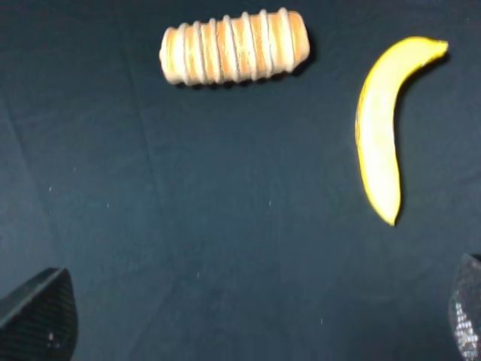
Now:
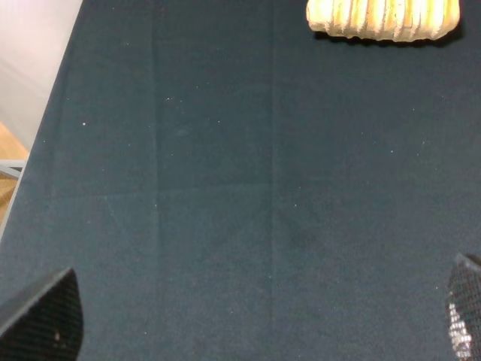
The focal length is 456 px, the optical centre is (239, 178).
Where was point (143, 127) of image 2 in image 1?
[34, 227]
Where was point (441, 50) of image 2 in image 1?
[299, 78]
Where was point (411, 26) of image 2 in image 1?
[266, 69]
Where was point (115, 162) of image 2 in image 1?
[18, 272]
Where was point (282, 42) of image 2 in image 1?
[146, 94]
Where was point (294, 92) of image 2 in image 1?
[171, 155]
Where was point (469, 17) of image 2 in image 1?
[321, 28]
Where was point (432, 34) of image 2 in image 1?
[287, 68]
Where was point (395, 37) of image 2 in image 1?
[253, 78]
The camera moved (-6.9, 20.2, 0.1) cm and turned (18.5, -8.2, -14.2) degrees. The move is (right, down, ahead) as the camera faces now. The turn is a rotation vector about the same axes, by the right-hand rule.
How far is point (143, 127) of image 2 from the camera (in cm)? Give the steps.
Same point in image 1: (34, 227)
Lens distortion: small
Corrected for the turn = (34, 227) rotated by (-18.5, 8.2, 14.2) degrees = (72, 331)
Shift in y = 331 − 127 = 204 px
Pixels from centre = 331 − 178 = 153 px
Depth = (focal length × move down − pixels from centre × move ahead) ÷ shift = (456 × 20.2 − 153 × 0.1) ÷ 204 = (9211.2 − 15.3) ÷ 204 = 9195.9 ÷ 204 = 45.1 cm
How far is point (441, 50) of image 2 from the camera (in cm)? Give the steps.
Same point in image 1: (299, 78)
Lens distortion: small
Corrected for the turn = (299, 78) rotated by (-18.5, 8.2, 14.2) degrees = (371, 251)
Shift in y = 251 − 50 = 201 px
Pixels from centre = 251 − 178 = 73 px
Depth = (focal length × move down − pixels from centre × move ahead) ÷ shift = (456 × 20.2 − 73 × 0.1) ÷ 201 = (9211.2 − 7.3) ÷ 201 = 9203.9 ÷ 201 = 45.8 cm
